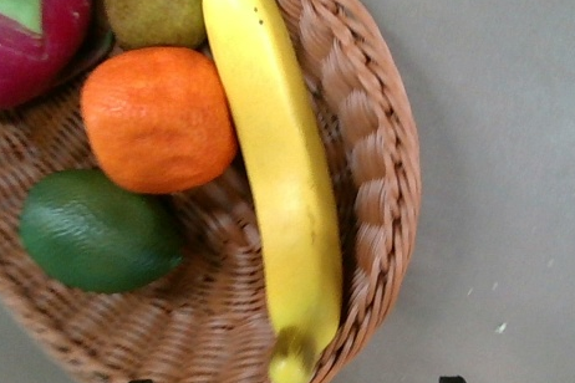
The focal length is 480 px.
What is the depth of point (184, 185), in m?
0.242
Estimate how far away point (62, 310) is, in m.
0.269
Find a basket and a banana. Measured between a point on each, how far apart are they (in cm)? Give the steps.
Basket: pixel (364, 129), depth ≈ 22.4 cm
Banana: pixel (278, 166), depth ≈ 22.7 cm
Offset across the image ≈ 4.3 cm
Depth offset = 22.7 - 22.4 = 0.3 cm
Straight-line distance = sqrt(offset across the image^2 + depth offset^2) = sqrt(4.3^2 + 0.3^2) = 4.3 cm
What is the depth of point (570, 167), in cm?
25.6
